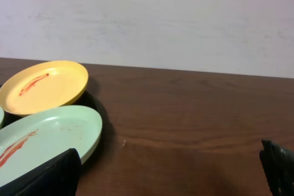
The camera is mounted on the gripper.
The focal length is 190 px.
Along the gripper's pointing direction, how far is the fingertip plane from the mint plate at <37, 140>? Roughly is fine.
~17 cm
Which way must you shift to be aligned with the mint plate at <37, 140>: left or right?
Left
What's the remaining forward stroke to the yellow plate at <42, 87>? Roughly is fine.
~32 cm
